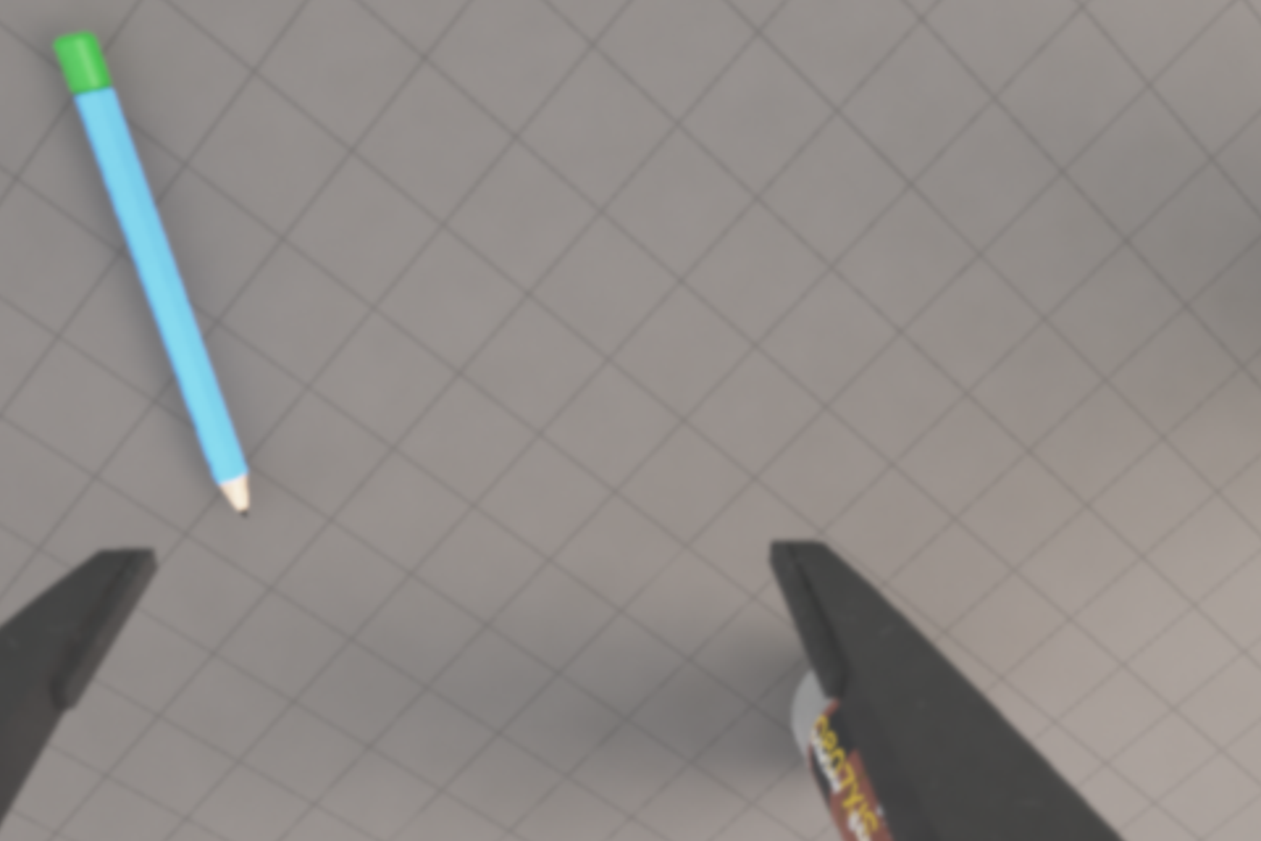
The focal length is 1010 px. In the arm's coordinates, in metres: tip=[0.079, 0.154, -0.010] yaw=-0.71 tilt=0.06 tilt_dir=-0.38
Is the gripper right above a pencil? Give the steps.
Pencil: at (153, 258)
Spot straight below the gripper: (464, 364)
Gap right in the picture ≈ -0.065 m
Gap up in the picture ≈ 0.028 m
Picture right, in the arm's axes = (cos(yaw), sin(yaw)) = (cos(-0.71), sin(-0.71)) = (0.758, -0.652)
Picture up, in the arm's axes = (-sin(yaw), cos(yaw)) = (0.652, 0.758)
Move = gap right × picture right + gap up × picture up = -0.065 × (0.758, -0.652) + 0.028 × (0.652, 0.758) = (-0.031, 0.064) m
Goal = tip + move = (0.079, 0.154) + (-0.031, 0.064) = (0.048, 0.218) m
Distance to move = √((-0.031)² + 0.064²) = 0.071 m
Lined up (within 0.02 m)? 0.071 ≥ 0.02, so no
